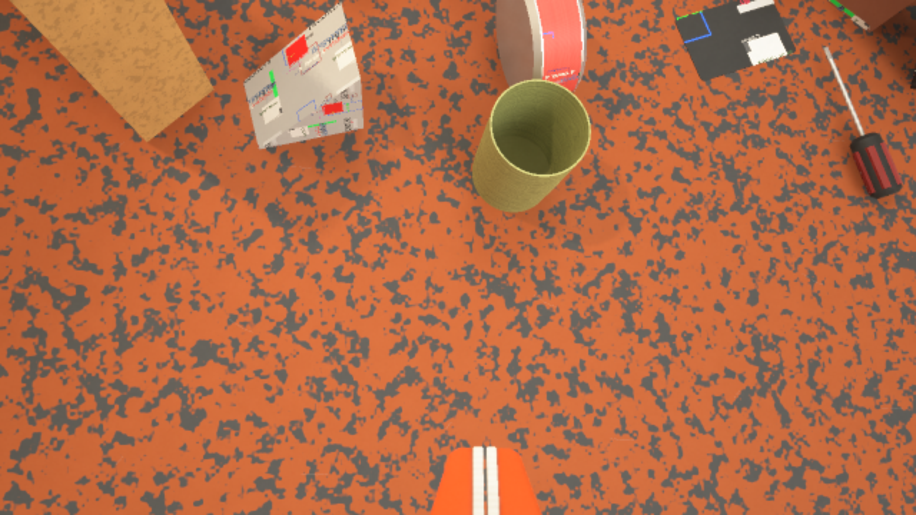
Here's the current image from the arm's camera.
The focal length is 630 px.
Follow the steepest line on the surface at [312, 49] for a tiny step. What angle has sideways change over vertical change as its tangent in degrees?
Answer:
44
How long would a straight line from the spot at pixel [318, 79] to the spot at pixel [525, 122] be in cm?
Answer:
13.7
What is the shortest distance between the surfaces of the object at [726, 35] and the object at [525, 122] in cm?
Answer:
13.9
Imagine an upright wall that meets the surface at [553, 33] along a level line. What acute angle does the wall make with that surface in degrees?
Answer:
62
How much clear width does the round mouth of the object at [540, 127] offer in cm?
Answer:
5.7
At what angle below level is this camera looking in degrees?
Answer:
77
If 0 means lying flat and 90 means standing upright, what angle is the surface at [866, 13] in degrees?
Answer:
90
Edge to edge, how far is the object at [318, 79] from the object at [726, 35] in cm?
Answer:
25.0
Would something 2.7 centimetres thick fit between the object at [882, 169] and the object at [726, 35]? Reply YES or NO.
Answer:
NO
